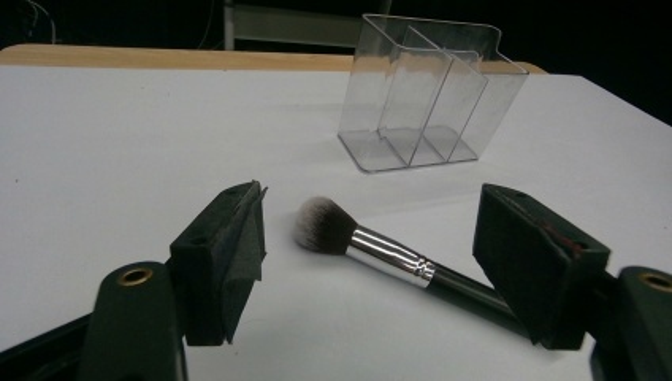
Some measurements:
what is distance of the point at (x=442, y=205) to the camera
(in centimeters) 26.5
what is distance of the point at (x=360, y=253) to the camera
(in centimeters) 20.2
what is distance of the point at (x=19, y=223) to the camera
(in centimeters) 17.7
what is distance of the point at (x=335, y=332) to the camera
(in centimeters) 17.0
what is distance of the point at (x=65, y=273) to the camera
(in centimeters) 16.2
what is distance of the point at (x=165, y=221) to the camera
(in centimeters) 19.9
